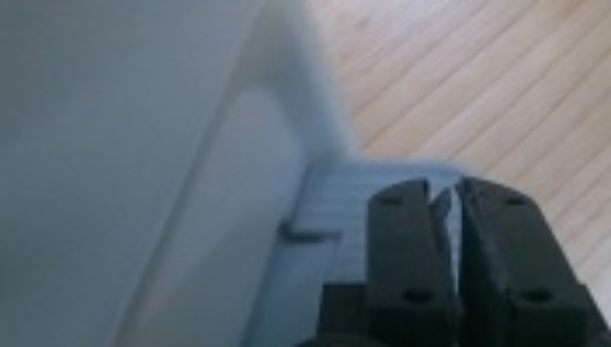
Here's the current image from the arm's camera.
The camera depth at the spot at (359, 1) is 21.2 cm.
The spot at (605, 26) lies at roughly 18.2 cm from the camera.
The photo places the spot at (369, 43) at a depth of 20.1 cm.
